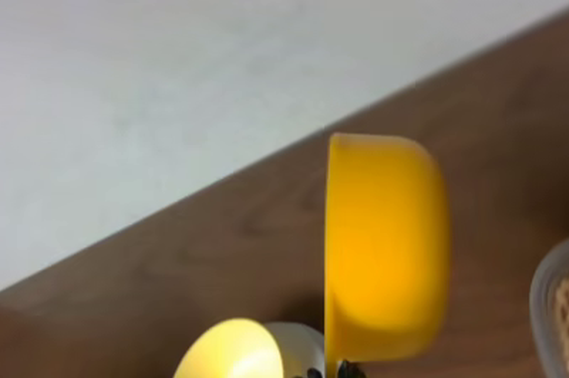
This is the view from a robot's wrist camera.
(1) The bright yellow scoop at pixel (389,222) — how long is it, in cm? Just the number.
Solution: 5.4
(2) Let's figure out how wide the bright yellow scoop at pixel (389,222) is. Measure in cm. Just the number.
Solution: 2.8
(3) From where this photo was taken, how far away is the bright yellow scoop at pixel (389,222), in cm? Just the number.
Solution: 10.2
